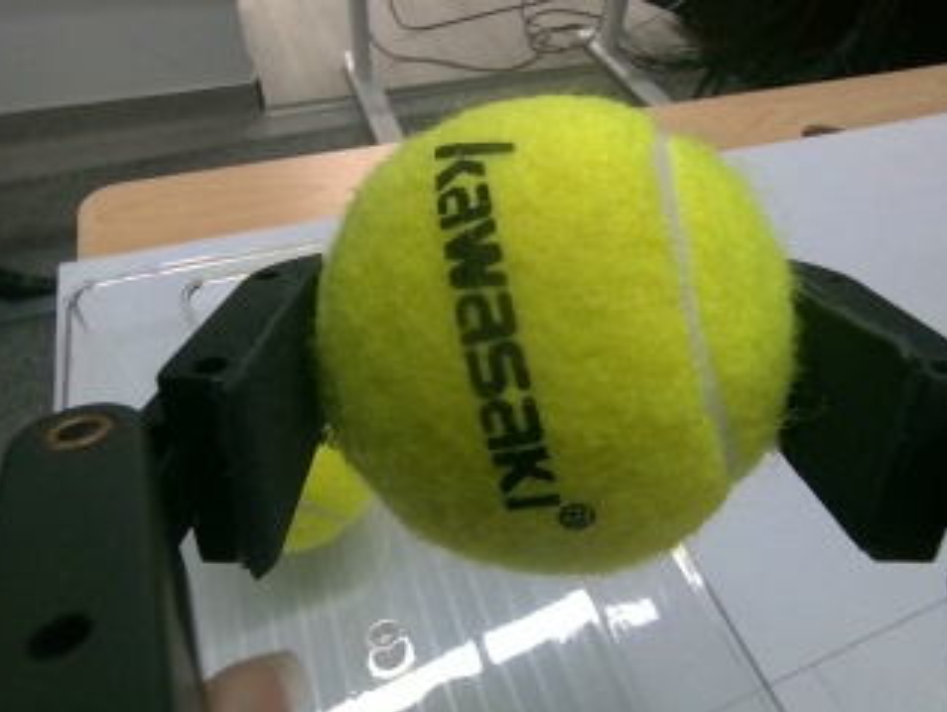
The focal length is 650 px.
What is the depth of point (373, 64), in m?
1.913
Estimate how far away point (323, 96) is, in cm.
176.5
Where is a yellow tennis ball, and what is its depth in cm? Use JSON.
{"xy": [555, 308], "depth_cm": 7.4}
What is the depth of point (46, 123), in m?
1.559
